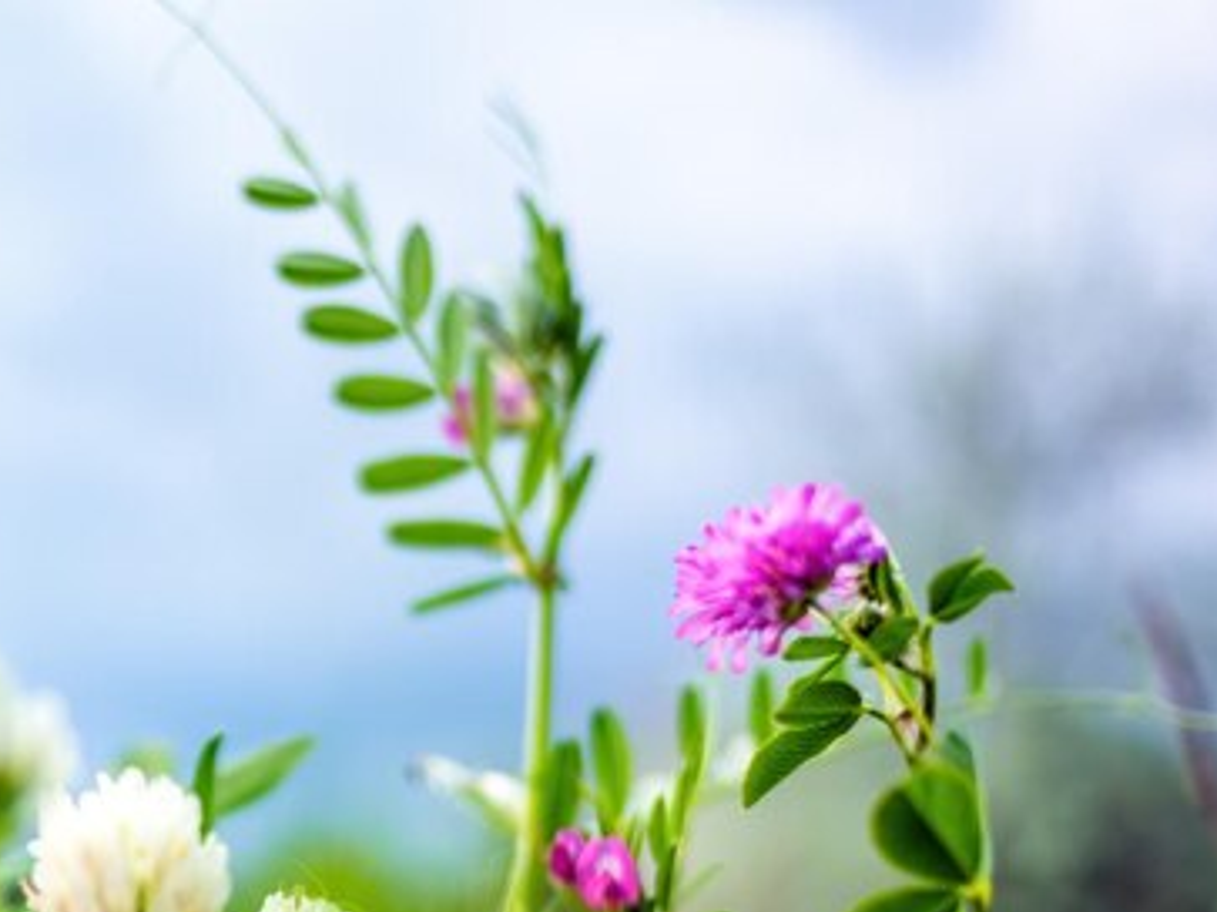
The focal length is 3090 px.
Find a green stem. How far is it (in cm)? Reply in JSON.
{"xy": [524, 839], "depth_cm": 34.0}
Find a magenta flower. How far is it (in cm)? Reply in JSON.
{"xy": [769, 571], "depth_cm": 28.5}
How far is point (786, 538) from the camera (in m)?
0.284
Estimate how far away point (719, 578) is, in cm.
28.9
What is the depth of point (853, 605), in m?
0.284
